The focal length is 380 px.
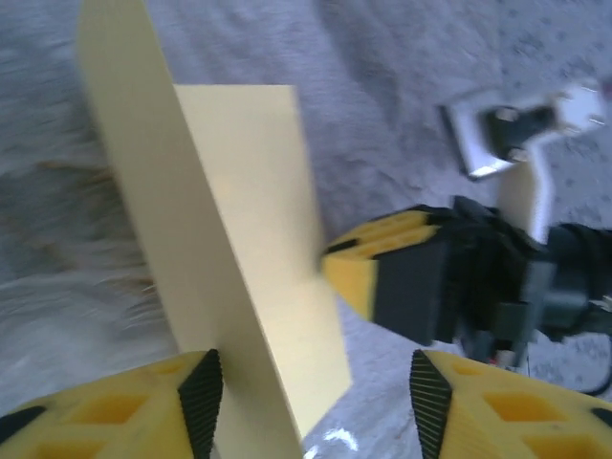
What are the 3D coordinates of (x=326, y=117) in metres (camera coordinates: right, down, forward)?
(0.010, -0.070, 0.234)

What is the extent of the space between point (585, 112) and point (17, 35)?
20.9cm

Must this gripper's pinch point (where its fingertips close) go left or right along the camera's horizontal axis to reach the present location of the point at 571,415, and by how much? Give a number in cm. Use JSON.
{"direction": "right", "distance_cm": 4.1}

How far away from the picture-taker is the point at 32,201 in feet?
0.38

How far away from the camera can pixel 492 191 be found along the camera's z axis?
53.4cm

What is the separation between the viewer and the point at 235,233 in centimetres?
17.5

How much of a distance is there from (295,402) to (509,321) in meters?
0.12

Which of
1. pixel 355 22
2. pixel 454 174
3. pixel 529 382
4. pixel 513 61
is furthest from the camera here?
pixel 513 61

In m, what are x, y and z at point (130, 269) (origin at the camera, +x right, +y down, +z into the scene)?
(-0.067, 0.014, 0.138)

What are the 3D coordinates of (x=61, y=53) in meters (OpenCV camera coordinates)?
(-0.082, -0.058, 0.122)

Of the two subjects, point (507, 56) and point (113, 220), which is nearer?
point (113, 220)

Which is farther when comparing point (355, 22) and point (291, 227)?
point (355, 22)

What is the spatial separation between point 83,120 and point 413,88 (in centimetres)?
28.3

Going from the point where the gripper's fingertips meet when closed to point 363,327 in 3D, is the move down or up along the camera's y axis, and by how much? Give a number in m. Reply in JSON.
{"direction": "down", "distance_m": 0.033}

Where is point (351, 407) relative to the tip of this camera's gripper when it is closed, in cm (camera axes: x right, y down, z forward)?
(2.6, 8.3, 15.4)

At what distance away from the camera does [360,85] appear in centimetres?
26.5

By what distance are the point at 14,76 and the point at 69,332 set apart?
8.1 cm

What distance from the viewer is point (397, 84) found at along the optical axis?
31.0cm

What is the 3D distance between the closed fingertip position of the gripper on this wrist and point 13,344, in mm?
92

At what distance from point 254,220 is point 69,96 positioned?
0.09m

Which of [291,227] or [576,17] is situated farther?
[576,17]

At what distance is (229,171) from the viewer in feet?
0.57

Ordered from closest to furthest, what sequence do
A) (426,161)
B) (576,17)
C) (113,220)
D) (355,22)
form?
1. (113,220)
2. (355,22)
3. (426,161)
4. (576,17)

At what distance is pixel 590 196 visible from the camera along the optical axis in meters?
0.59

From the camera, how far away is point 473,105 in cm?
16.9

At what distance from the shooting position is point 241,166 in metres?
0.18

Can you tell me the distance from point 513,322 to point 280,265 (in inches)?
4.44
